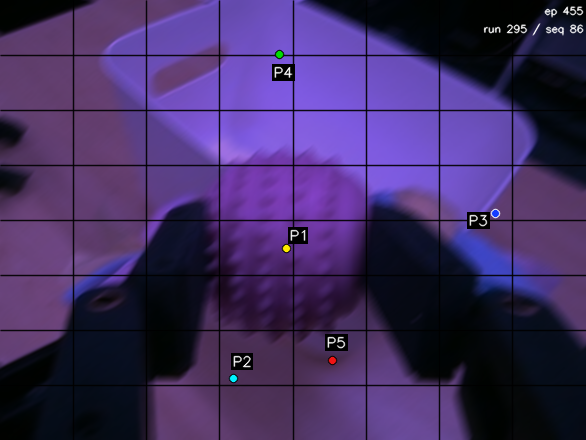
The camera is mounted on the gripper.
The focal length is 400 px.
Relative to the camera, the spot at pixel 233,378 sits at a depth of 0.286 m.
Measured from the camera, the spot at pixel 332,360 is 0.306 m away.
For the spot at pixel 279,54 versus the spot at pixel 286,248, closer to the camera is the spot at pixel 286,248.
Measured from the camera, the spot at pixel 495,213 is 0.424 m away.
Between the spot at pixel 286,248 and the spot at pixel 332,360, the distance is 0.230 m.
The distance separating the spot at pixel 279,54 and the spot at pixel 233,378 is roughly 0.292 m.
